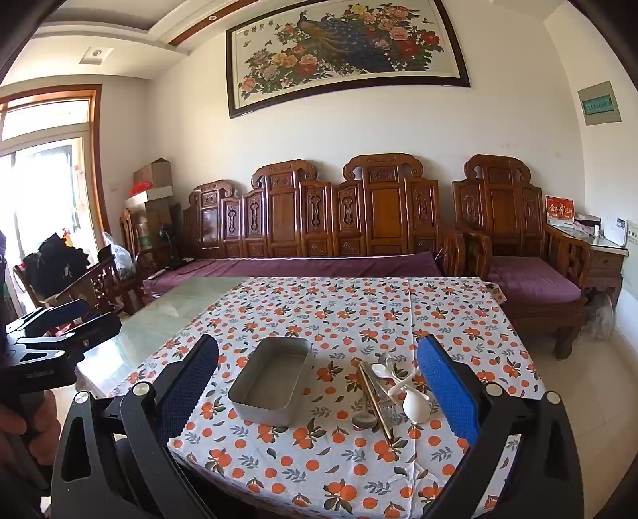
Q: The metal spoon at (364, 421) or the empty grey metal tray at (271, 379), farther from camera?
A: empty grey metal tray
Q: For this photo, is the tablecloth at (359, 311) or the point at (384, 201) closer to the camera?
A: tablecloth at (359, 311)
Q: In terms of distance to the camera, which is greater: the point at (387, 84) or the point at (208, 189)?
A: point at (208, 189)
Q: distance from camera to the point at (384, 275) in feet? Just the number.
A: 3.9
Q: Where along the depth axis is the point at (411, 228), counting from the camera in feet? Just the number.
A: 4.7
Q: Is the point at (460, 134) more than 3 feet from where the picture was taken?
A: Yes
Q: Quick sanity check: the point at (335, 160) more than 2 feet out from the camera?
A: Yes
